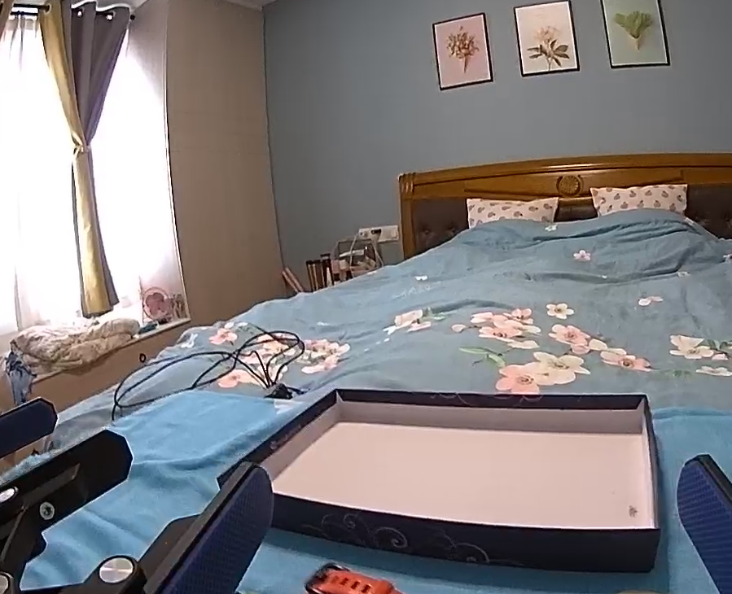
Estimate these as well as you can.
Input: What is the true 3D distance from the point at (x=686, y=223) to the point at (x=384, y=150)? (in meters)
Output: Approximately 1.65m.
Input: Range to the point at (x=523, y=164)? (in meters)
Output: Approximately 2.30m.
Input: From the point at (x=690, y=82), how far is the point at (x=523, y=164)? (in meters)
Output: Approximately 0.94m.
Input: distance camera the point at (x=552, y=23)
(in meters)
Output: Approximately 2.11m.
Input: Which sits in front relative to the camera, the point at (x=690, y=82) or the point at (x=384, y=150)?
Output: The point at (x=690, y=82).
